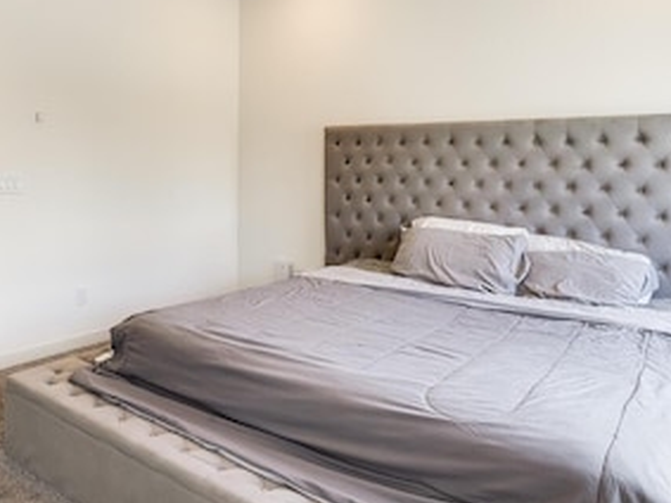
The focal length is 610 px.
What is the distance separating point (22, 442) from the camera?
263cm

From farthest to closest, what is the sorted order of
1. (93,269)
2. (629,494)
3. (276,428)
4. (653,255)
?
(93,269) → (653,255) → (276,428) → (629,494)

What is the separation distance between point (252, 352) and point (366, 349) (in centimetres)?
44

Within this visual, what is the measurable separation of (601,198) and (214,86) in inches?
120

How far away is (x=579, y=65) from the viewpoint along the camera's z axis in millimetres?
3725

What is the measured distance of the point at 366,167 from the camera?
4474 millimetres

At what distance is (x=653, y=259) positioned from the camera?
357 cm

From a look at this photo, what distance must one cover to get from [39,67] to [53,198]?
2.88 ft

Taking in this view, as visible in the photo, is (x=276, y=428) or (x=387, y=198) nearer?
(x=276, y=428)

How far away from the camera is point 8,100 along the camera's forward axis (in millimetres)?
3592

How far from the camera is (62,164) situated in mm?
3981

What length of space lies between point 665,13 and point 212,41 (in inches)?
127

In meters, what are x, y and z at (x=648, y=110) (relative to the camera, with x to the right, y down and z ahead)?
(1.71, -0.81, 3.58)

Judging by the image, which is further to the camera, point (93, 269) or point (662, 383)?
point (93, 269)

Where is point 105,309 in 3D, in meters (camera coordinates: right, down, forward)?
(-1.71, 0.41, 4.43)

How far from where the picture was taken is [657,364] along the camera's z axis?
2.46 m

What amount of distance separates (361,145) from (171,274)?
6.04 feet

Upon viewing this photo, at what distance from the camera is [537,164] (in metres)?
3.83

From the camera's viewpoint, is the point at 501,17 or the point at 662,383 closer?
the point at 662,383

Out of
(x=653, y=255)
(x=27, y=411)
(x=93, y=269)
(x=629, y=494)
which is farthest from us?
(x=93, y=269)

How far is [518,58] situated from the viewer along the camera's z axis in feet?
12.8

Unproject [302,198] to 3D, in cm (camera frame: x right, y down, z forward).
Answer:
(-30, -46, 498)

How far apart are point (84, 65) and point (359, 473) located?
336cm
